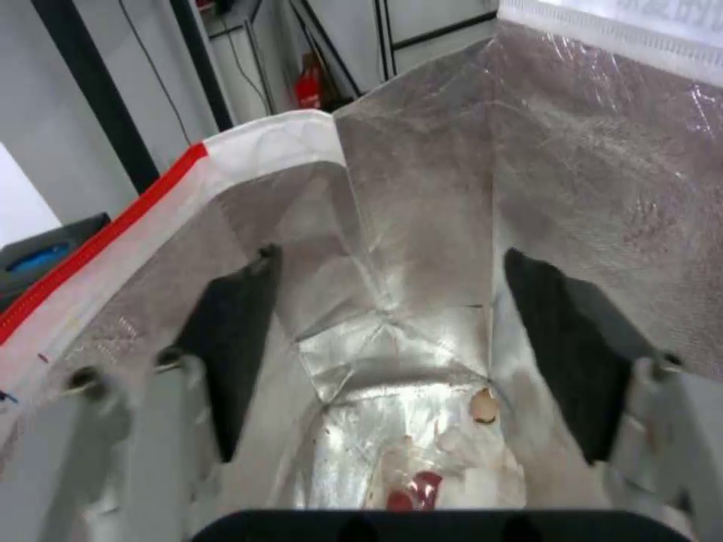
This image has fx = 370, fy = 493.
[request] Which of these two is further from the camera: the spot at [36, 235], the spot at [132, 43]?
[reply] Farther: the spot at [132, 43]
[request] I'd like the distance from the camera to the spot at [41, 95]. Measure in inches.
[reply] Close to 26.0 inches.
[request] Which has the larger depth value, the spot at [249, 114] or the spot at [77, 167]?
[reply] The spot at [249, 114] lies farther out.
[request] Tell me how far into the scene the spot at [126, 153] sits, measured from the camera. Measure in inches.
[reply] About 29.0 inches.
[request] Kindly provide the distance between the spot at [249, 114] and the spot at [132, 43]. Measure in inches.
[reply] ~36.9 inches
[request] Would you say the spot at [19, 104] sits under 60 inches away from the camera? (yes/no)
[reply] yes
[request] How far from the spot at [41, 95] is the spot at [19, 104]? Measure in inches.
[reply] About 1.8 inches, straight-line.
